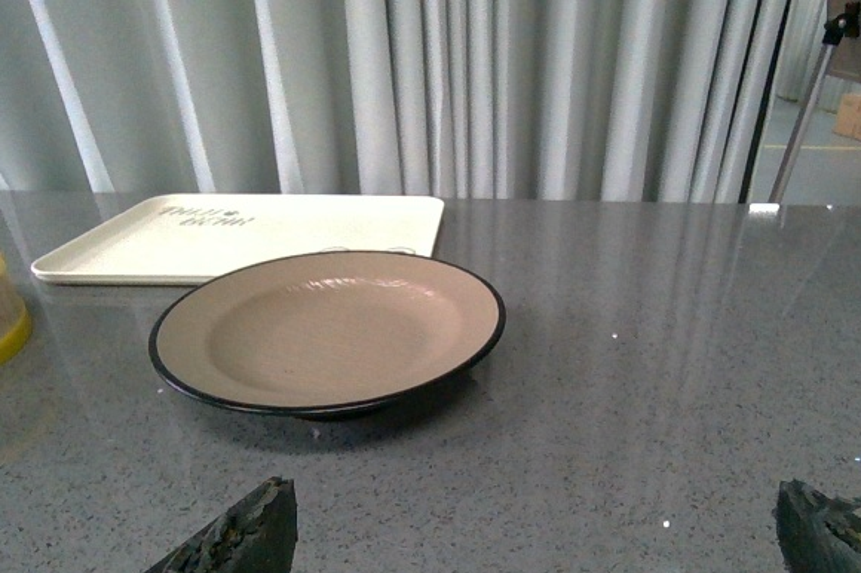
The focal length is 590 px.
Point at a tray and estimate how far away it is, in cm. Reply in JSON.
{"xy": [189, 238], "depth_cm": 64.9}
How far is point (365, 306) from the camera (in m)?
0.45
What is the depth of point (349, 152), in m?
0.81
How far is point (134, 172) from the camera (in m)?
0.82
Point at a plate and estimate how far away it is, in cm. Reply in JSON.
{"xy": [324, 333], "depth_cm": 42.2}
